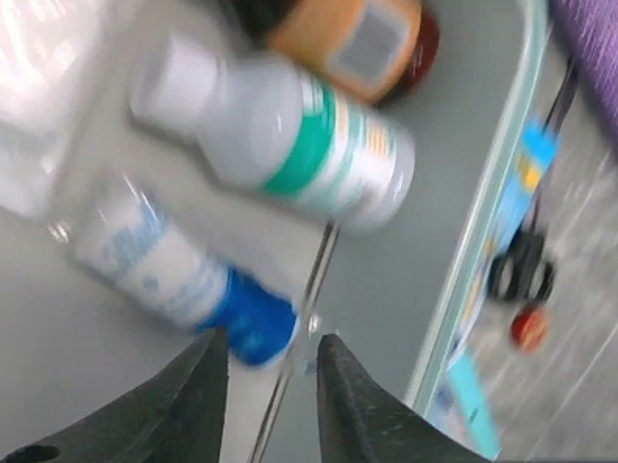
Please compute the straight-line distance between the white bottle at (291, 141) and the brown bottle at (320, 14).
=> 42 millimeters or so.
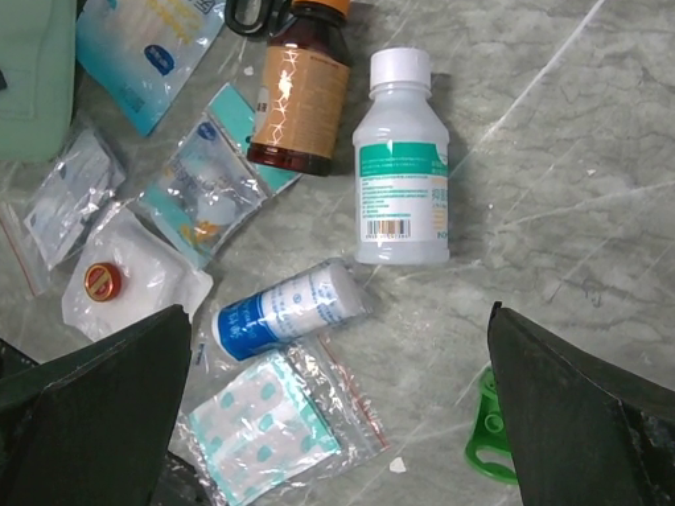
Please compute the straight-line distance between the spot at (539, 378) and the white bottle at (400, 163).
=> 140 millimeters or so.
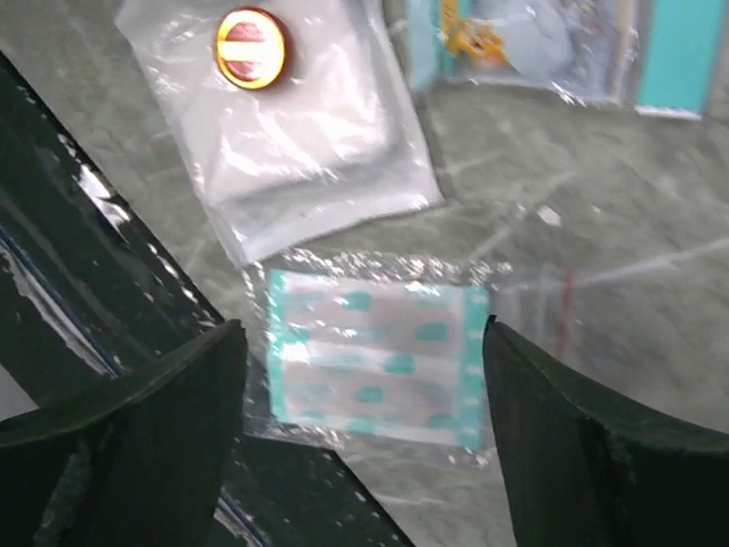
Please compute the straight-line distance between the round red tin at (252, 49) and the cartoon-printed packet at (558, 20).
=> 95 millimeters or so.
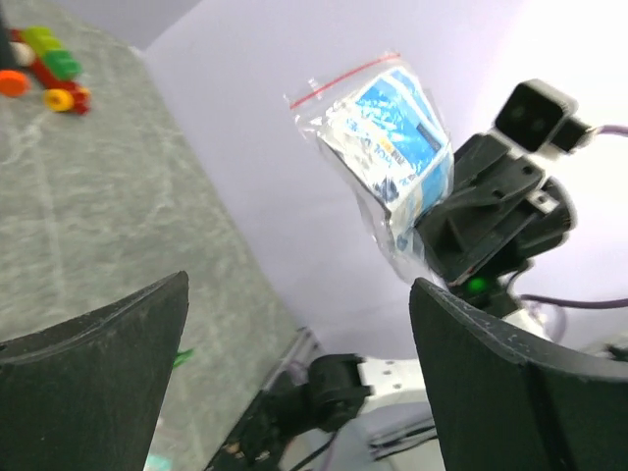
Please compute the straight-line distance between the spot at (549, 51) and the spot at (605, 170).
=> 237 millimeters or so.
